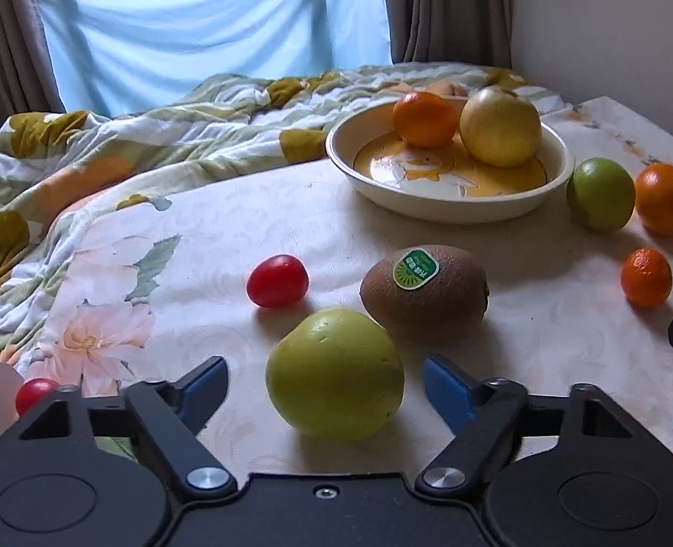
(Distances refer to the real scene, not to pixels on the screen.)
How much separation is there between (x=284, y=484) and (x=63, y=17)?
5.530 ft

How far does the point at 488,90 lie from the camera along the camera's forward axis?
283mm

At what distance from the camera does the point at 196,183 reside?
2.251 ft

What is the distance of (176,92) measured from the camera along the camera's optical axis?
1.326 meters

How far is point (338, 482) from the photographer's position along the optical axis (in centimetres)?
6.2

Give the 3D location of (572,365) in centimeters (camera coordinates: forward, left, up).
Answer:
(17.2, -11.8, -4.6)

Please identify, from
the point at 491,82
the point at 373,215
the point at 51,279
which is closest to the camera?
the point at 373,215

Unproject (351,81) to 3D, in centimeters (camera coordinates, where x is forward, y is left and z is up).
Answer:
(105.4, -4.4, 54.8)

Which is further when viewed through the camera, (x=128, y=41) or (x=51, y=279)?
(x=128, y=41)

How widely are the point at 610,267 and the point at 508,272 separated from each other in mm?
75

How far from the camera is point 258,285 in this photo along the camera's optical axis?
21.5cm

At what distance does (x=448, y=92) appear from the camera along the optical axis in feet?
2.905

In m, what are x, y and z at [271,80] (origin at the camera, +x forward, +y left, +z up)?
(1.164, 0.205, 0.614)

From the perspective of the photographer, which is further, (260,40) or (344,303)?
(260,40)

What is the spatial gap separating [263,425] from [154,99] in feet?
4.968

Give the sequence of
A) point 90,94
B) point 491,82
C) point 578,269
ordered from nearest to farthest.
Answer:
point 578,269, point 491,82, point 90,94

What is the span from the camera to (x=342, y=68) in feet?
4.691

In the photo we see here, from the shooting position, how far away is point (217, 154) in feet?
2.401

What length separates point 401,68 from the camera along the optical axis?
3.846 feet

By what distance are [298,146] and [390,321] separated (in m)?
0.595

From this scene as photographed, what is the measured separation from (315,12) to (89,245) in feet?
4.474

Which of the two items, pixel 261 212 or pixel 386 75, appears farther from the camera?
pixel 386 75

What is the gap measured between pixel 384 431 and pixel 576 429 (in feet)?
0.335
